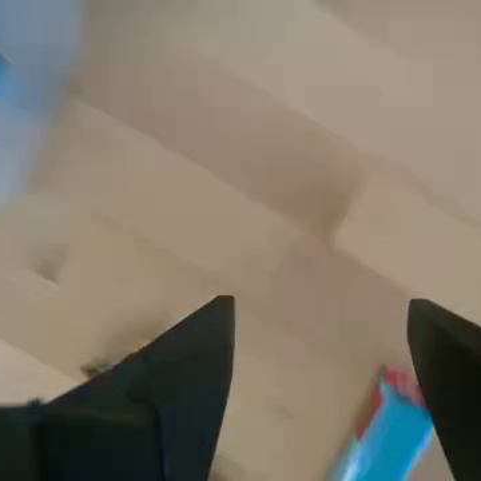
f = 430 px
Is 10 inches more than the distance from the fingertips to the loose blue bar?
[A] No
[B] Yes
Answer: B
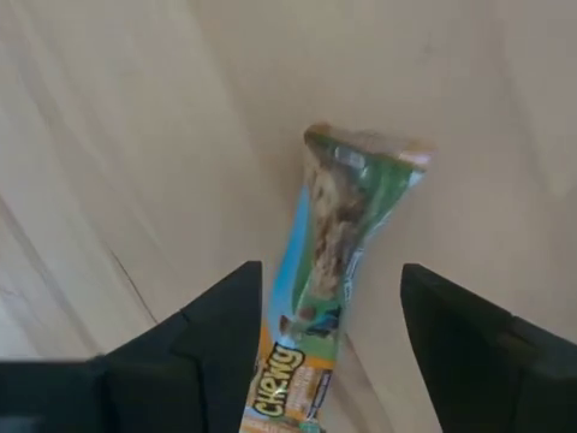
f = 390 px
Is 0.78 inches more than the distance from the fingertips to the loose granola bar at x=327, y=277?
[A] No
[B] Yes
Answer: A
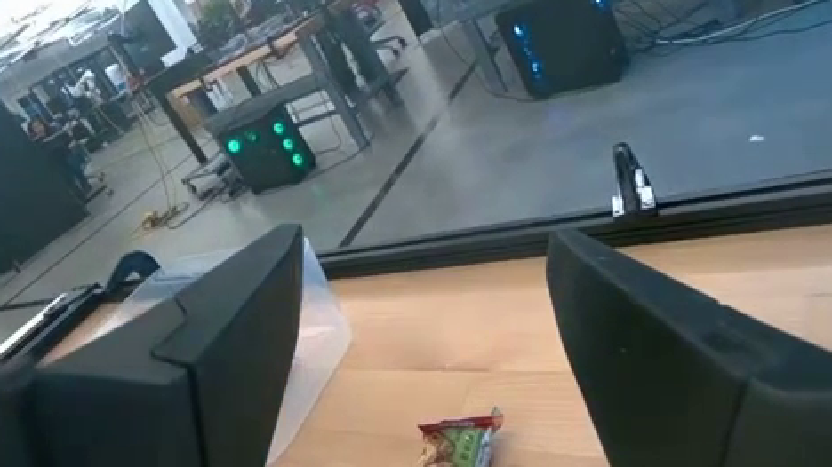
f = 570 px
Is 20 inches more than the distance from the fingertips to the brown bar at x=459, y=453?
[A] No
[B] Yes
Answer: B
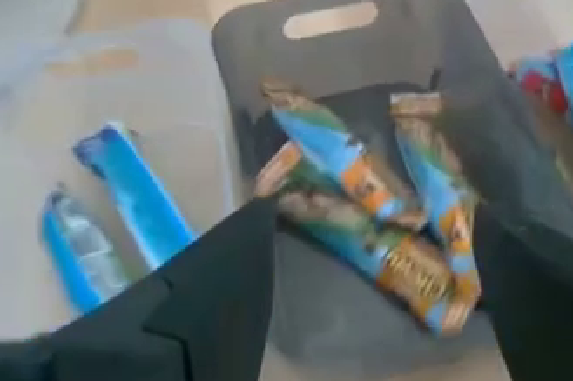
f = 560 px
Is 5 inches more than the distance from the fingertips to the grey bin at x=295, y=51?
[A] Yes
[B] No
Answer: B
